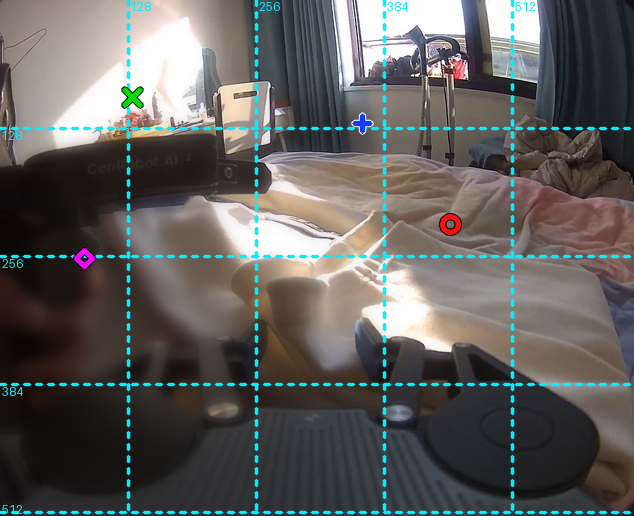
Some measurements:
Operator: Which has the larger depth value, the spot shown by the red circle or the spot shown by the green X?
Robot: the spot shown by the green X
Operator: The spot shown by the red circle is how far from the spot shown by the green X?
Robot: roughly 63.5 inches
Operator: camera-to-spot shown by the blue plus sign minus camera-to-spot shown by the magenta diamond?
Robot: roughly 63.3 inches
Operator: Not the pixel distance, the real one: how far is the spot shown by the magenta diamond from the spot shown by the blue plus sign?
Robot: roughly 73.5 inches
